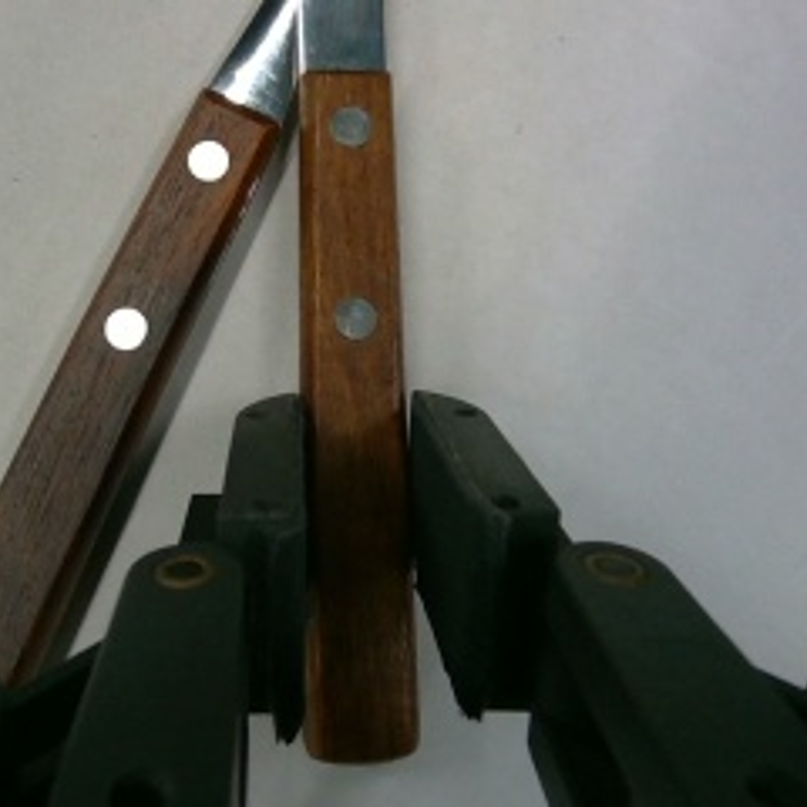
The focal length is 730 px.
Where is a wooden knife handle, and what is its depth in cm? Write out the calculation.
Location: (351, 418)
Edge pixels: (300, 382), (401, 381)
Apparent span = √((401 - 300)² + (382 - 381)²) = 101 px
True span ≈ 1.2 cm
Depth = focal length × true span / apparent span = 730 × 1.2 / 101 = 8.7 cm
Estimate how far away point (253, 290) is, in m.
0.11
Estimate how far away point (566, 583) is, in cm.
6.5
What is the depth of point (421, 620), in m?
0.10
